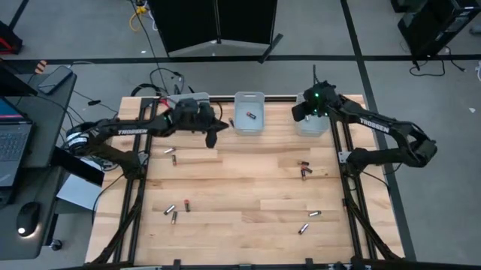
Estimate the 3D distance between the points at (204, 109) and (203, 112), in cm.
1.4
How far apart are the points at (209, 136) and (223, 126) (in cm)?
9.7
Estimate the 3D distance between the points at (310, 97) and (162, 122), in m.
0.549
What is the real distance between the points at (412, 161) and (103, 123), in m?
0.897
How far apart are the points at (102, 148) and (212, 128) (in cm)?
36.3
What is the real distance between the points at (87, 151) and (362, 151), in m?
0.934
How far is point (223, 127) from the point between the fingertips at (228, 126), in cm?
3.1
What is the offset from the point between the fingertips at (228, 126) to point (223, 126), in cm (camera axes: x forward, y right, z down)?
-2.6, -1.9, 0.1
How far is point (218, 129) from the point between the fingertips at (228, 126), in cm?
4.8
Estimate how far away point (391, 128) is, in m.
0.695
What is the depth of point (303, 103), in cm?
97.5
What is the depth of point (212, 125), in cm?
88.8
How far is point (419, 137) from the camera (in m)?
0.708
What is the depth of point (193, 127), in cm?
86.6
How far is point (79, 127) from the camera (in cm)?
69.3
